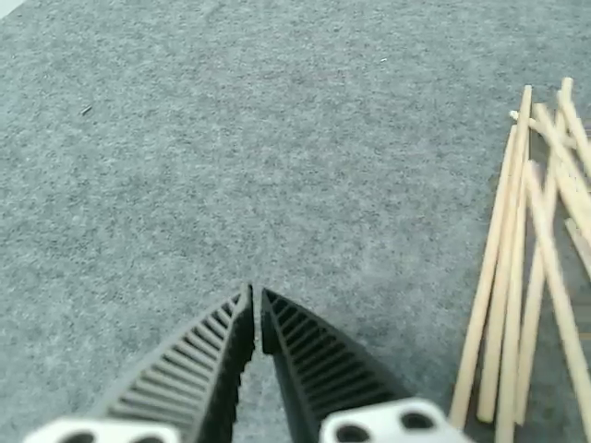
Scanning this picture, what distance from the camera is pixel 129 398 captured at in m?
0.083

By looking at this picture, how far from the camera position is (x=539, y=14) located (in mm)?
239

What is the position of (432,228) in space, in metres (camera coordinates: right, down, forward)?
(0.061, 0.002, 0.185)

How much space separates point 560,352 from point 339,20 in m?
0.215

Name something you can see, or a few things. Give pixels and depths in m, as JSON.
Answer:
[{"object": "chopsticks", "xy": [518, 295], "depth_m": 0.162}]

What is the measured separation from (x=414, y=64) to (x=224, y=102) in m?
0.109

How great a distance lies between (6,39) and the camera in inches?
11.74

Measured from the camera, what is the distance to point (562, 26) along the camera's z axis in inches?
9.11

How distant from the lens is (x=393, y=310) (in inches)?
6.67

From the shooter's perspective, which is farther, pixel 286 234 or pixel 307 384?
pixel 286 234

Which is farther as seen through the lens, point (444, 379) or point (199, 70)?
point (199, 70)

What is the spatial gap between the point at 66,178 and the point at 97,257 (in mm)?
57

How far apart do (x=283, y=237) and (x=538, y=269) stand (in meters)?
0.105

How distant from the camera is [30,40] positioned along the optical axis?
0.293m

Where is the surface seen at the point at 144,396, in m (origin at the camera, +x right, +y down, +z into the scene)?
(-0.030, 0.034, 0.084)

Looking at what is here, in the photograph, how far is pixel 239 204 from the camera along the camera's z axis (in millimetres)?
204

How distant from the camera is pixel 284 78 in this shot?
0.799 ft

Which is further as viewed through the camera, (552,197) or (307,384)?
(552,197)
